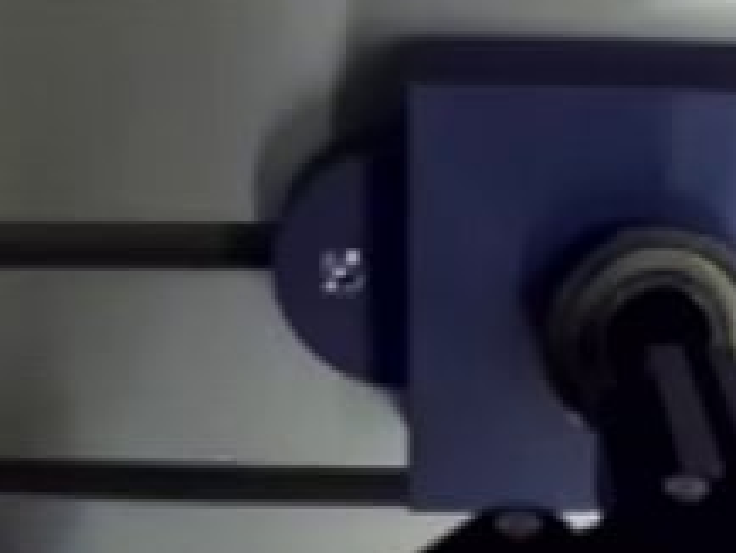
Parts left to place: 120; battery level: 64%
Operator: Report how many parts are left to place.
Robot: 120 parts
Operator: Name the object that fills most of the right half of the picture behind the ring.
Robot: a blue rectangular block
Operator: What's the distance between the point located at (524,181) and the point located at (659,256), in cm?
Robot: 2.3 cm
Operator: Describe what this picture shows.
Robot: A blurry close-up of a blue block with a rounded dark part on its left side, a pale ring and black gripper parts at the right, and two dark bars across a light grey surface.
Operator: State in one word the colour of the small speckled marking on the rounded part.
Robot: White
